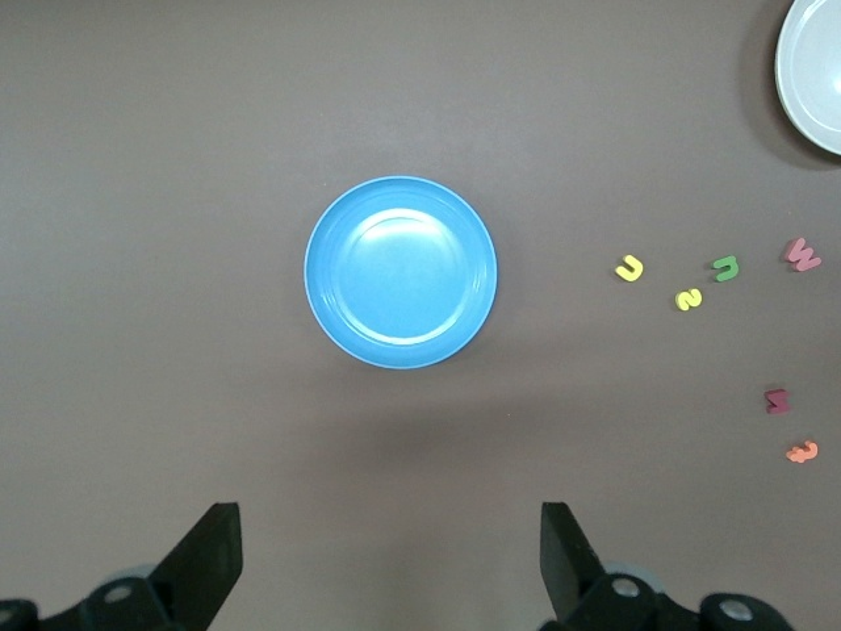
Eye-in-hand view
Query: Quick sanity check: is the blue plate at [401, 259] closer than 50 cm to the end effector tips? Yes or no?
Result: Yes.
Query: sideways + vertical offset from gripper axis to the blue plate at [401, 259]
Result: Left by 1.5 cm, up by 9.4 cm.
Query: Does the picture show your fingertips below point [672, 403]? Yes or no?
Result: Yes.
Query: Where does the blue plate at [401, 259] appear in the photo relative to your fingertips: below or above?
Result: Above.
